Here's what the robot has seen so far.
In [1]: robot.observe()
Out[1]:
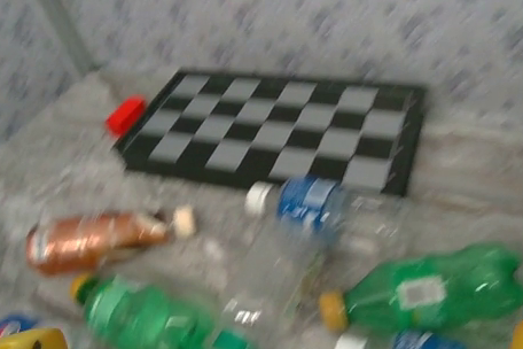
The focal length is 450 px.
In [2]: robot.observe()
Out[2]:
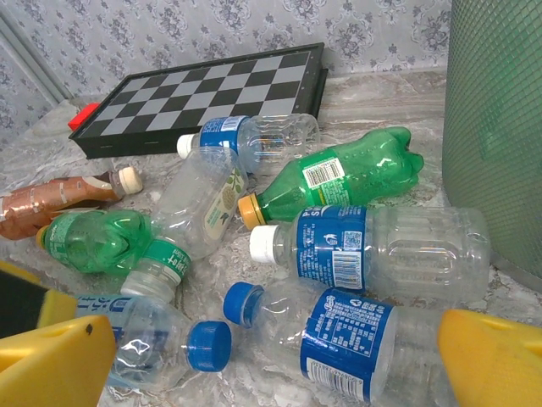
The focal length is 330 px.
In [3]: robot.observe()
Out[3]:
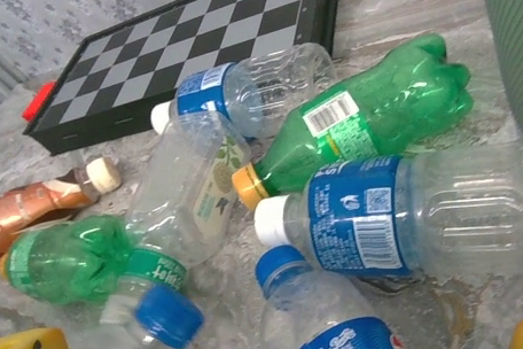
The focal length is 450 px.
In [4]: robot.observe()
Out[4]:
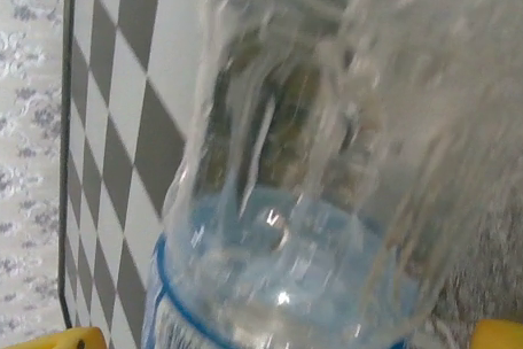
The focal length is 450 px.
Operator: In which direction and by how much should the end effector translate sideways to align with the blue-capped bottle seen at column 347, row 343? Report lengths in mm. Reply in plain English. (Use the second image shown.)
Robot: For the blue-capped bottle seen at column 347, row 343: 40 mm to the right.
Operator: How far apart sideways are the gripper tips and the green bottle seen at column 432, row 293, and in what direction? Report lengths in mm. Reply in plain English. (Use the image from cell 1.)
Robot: 111 mm to the right, more or less.
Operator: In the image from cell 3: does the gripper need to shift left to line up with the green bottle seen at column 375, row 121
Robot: no
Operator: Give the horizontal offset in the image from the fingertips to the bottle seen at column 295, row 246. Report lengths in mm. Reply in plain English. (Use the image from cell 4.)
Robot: Something like 1 mm to the right.
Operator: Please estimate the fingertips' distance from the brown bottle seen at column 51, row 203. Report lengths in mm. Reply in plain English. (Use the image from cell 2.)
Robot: I'd put it at 372 mm.
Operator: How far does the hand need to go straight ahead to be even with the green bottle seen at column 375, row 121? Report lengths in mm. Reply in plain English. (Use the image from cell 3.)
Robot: 180 mm.
